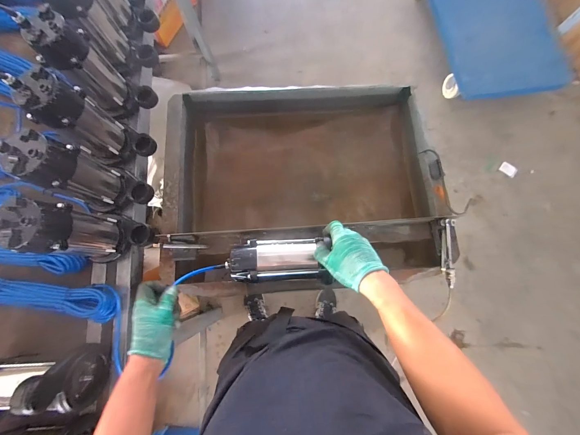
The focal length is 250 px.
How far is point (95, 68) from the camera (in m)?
0.550
